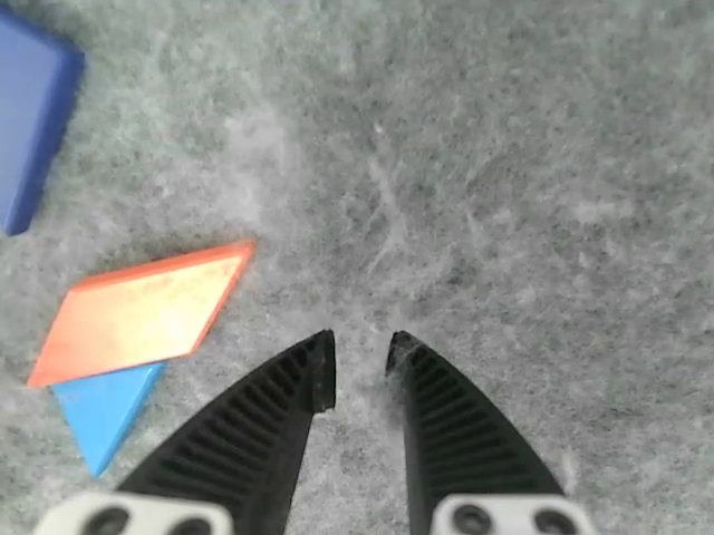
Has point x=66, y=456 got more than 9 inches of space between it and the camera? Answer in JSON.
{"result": false}
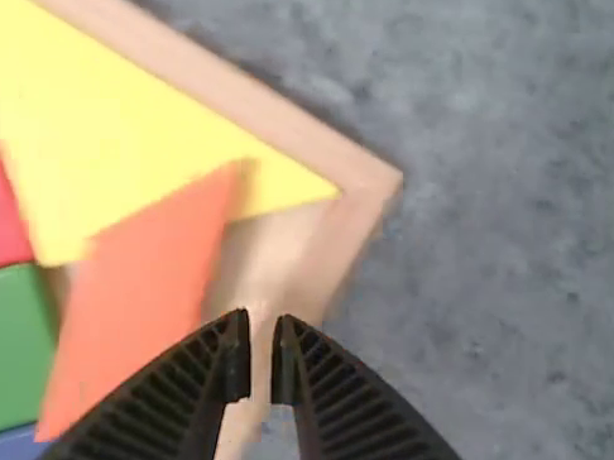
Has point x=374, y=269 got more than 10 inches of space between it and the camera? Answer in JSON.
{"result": false}
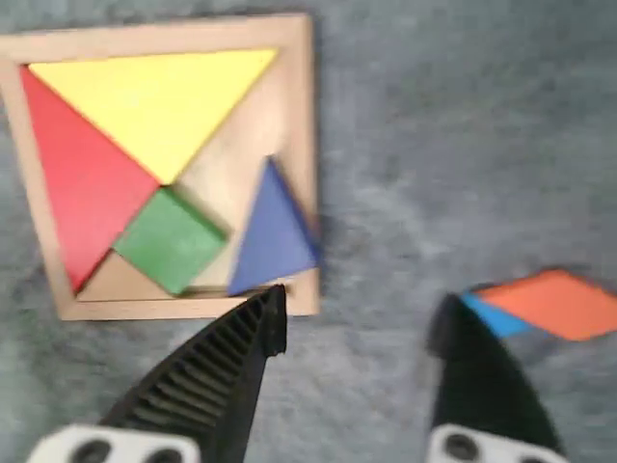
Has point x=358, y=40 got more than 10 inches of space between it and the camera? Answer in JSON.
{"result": false}
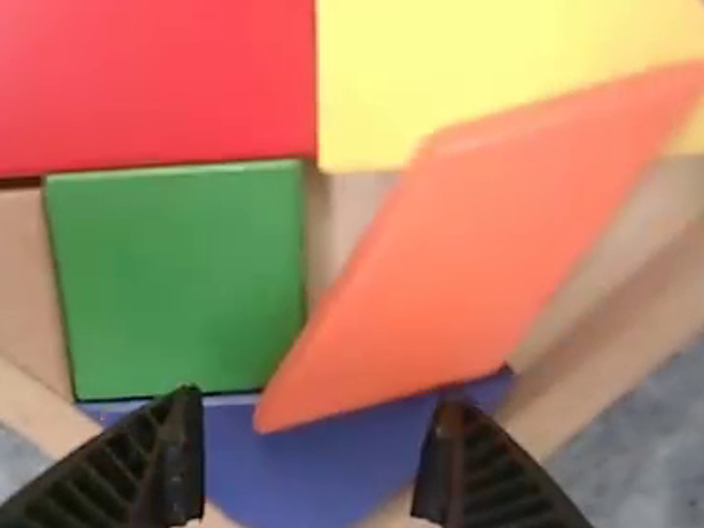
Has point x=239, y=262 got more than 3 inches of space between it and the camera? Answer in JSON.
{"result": true}
